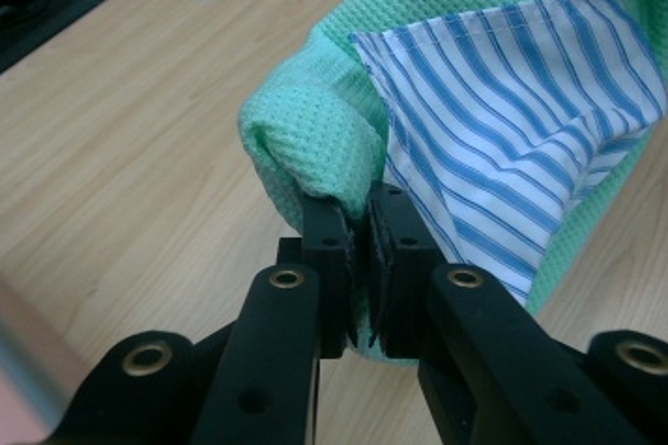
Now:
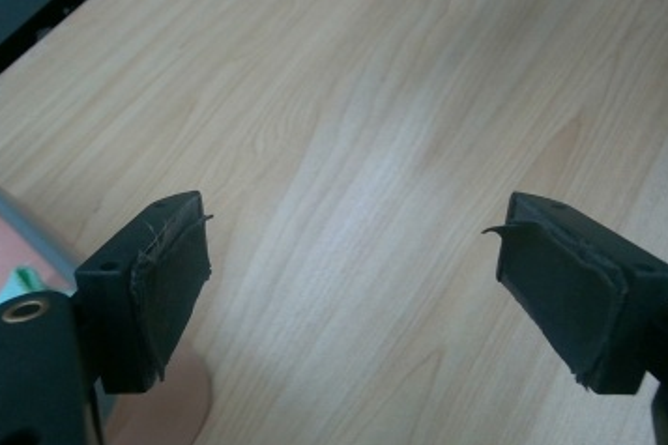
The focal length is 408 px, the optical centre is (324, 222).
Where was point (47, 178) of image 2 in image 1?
[30, 242]
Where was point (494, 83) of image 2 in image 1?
hidden
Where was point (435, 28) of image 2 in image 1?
hidden
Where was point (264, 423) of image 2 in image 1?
out of view
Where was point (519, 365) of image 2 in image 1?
out of view
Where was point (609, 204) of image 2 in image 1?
out of view
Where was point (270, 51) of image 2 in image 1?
hidden
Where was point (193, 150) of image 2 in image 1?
[210, 230]
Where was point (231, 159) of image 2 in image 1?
[255, 248]
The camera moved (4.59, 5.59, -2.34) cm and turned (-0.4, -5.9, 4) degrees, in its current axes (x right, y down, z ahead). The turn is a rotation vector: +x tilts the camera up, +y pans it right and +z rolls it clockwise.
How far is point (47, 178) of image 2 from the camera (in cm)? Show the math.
Match in image 1: (30, 242)
Lens distortion: small
Without the rotation = (30, 242) rotated by (0.4, 5.9, -4) degrees = (92, 256)
Parallax in y = 256 - 178 = 78 px
Pixels from centre = 256 - 222 = 34 px
Depth = (focal length * move down - pixels from centre * move ahead) / parallax = (408 * 5.59 - 34 * (-2.34)) / 78 = (2280.72 - (-79.56)) / 78 = 2360.28 / 78 = 30.3 cm
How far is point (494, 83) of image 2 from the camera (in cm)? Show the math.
Match in image 1: hidden, so can't triangulate
Estimated depth ~ 23.9 cm
